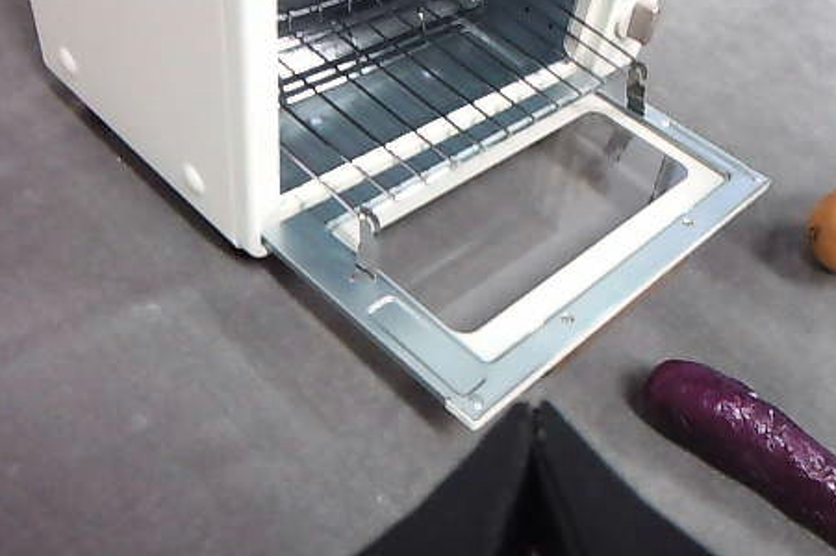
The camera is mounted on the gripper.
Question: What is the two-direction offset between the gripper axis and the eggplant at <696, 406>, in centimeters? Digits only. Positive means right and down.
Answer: [9, 16]

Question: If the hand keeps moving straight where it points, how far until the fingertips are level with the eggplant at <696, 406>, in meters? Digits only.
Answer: 0.28

